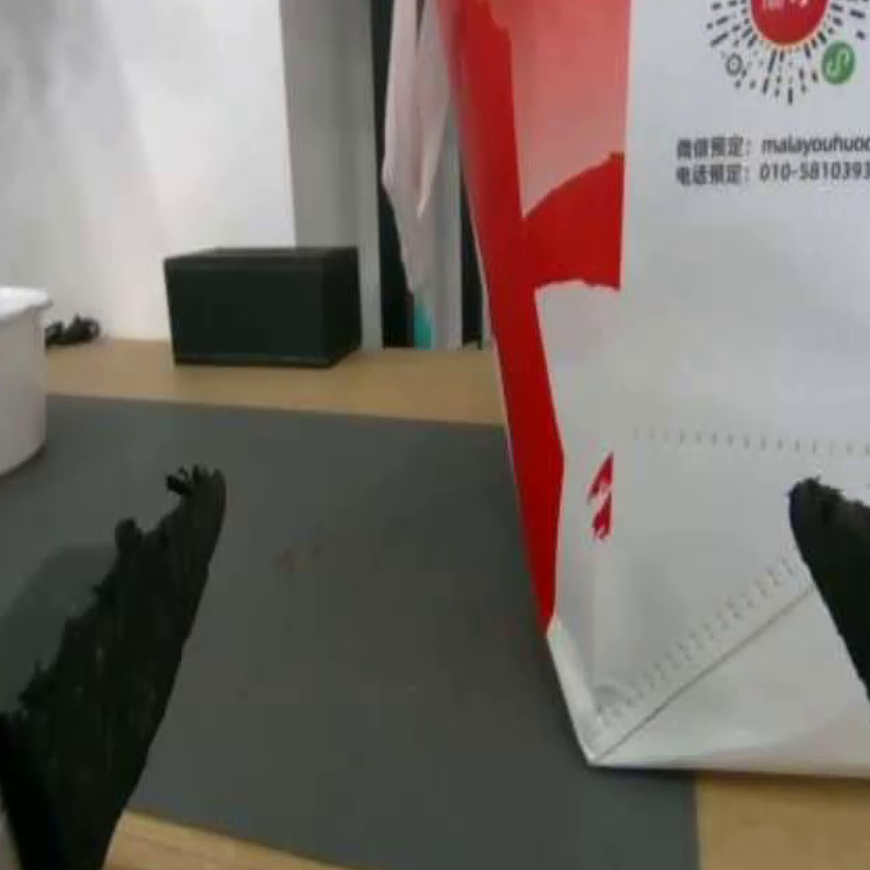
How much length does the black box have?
22.5cm.
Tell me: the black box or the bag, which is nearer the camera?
The bag.
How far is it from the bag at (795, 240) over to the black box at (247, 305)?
67.6cm.
